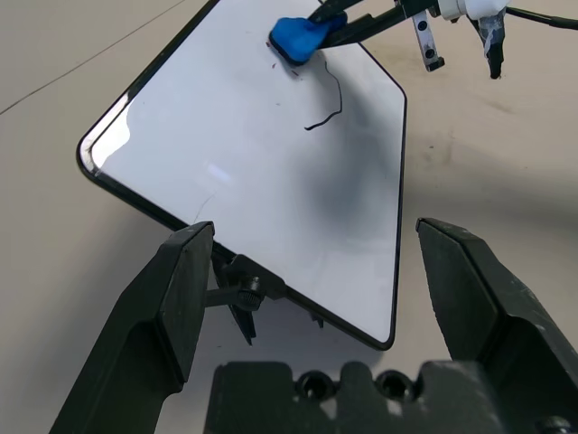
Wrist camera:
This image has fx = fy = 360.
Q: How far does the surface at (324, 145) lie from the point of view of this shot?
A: About 26.8 cm.
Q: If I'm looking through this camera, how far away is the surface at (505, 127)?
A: About 38.1 cm.
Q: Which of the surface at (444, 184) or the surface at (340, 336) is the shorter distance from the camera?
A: The surface at (340, 336).
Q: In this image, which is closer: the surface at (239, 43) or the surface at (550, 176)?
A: The surface at (239, 43).
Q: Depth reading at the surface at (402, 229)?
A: About 29.4 cm.
